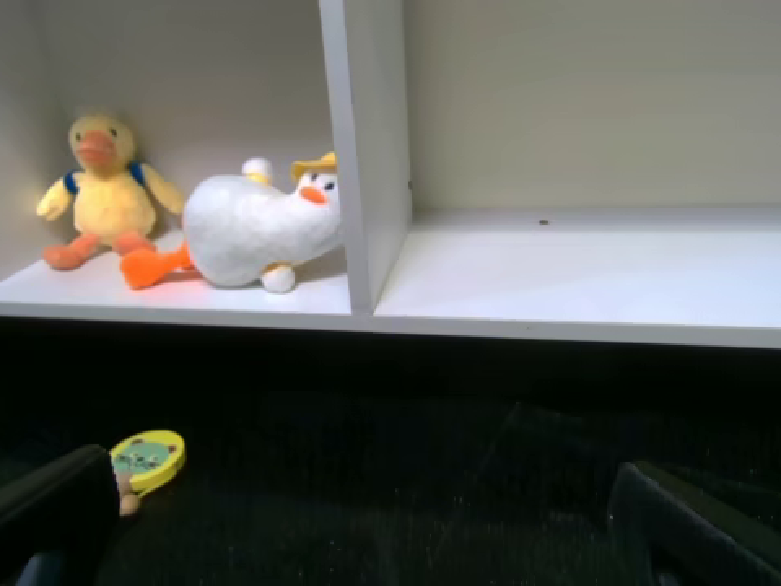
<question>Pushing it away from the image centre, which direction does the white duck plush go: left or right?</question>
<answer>Left.</answer>
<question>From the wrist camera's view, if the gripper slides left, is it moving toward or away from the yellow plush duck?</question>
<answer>Toward.</answer>
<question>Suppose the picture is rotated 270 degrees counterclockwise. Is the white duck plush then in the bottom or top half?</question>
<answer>Top.</answer>
